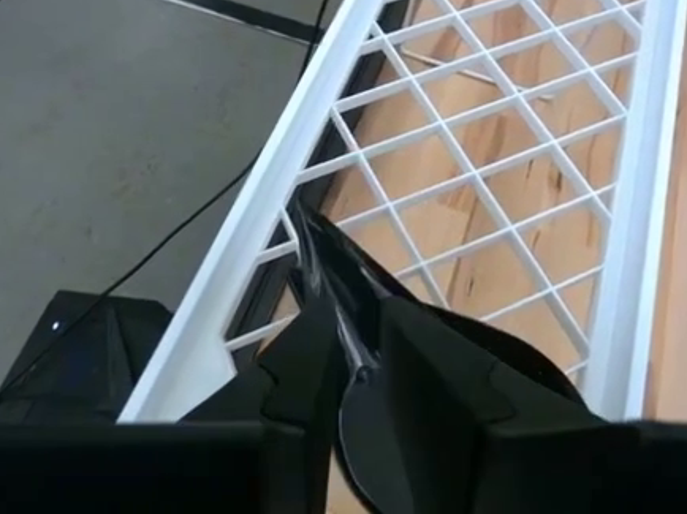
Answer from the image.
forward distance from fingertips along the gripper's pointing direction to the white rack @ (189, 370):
4 cm
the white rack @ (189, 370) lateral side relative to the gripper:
left
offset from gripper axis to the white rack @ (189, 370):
5 cm left / 4 cm down
